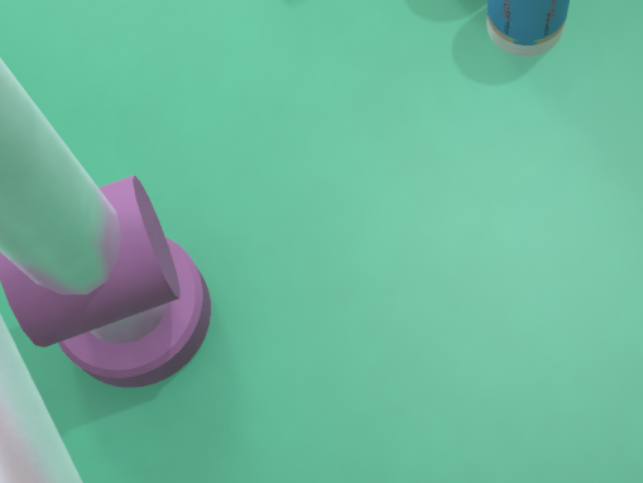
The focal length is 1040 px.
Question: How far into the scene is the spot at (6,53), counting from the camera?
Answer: The range from the camera to the spot at (6,53) is 81.6 cm.

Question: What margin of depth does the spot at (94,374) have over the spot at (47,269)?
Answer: The distance from the camera to the spot at (94,374) exceeds that to the spot at (47,269) by 13.4 cm.

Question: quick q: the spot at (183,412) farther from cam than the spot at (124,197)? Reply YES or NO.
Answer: YES

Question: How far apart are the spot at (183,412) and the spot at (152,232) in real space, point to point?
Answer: The estimated distance from the spot at (152,232) to the spot at (183,412) is 14.7 cm.

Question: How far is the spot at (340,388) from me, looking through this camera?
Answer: The distance between the lens and the spot at (340,388) is 68.8 cm.

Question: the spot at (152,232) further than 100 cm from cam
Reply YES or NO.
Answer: NO

